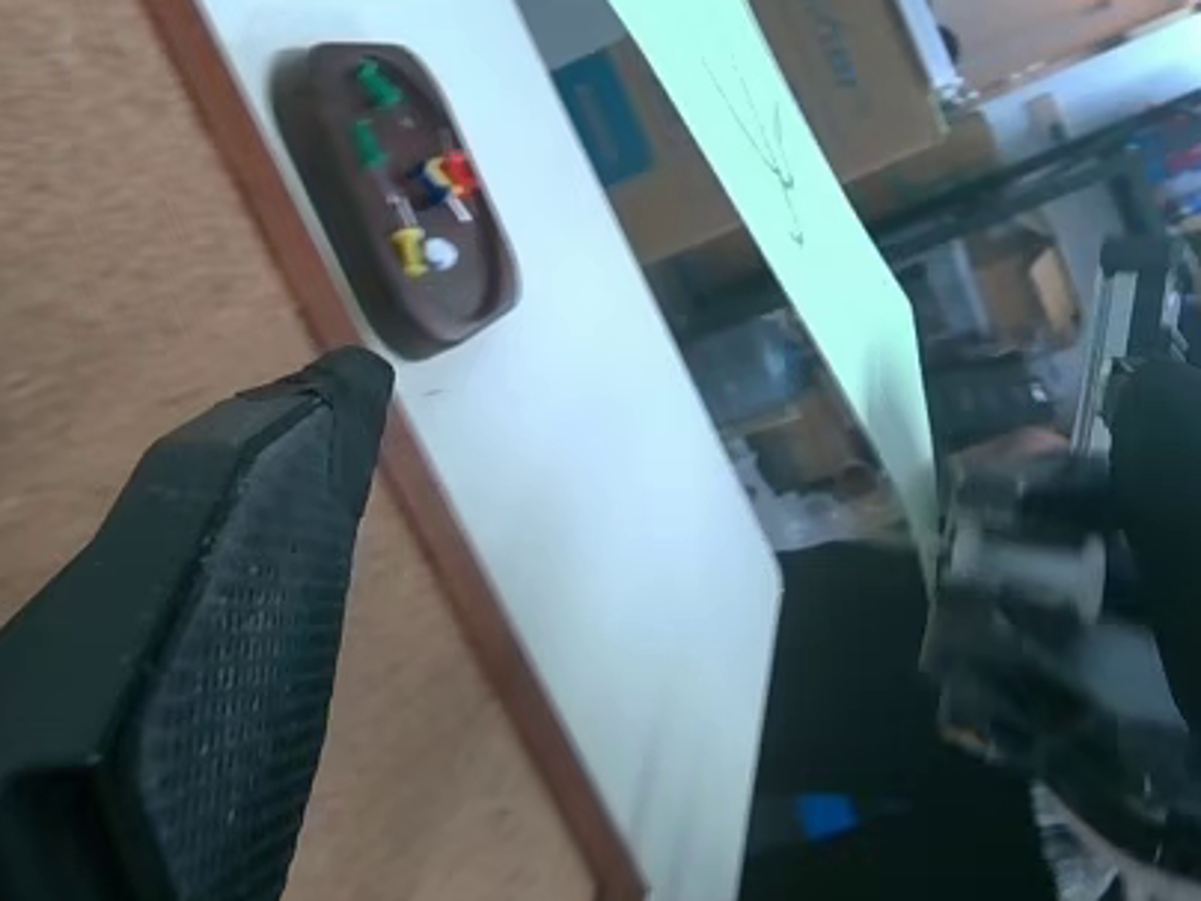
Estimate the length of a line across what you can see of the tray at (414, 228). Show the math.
Physical span ≈ 9.2 cm
Edges: (328, 42), (466, 341)
Span in pixels = √((466 - 328)² + (341 - 42)²) = 329 px
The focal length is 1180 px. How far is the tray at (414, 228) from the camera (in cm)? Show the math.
Depth = focal length · physical span / span in pixels = 1180 · 9.2 / 329 = 33.0 cm
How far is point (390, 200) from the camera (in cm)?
32.3
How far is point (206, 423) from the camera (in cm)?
8.0
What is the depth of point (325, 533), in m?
0.090
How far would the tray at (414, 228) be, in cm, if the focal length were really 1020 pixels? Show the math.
Depth = focal length · physical span / span in pixels = 1020 · 9.2 / 329 = 28.5 cm
